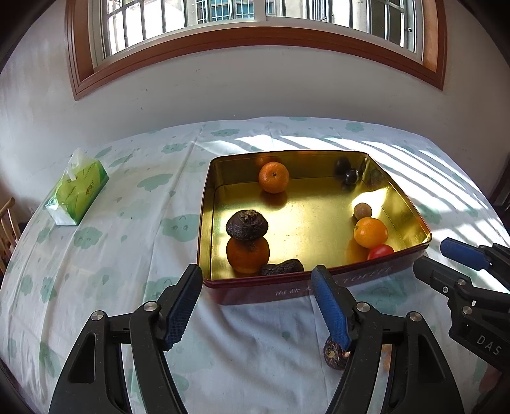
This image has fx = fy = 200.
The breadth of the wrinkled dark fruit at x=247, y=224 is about 0.04 meters.
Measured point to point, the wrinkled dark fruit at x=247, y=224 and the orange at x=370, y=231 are 0.13 meters apart.
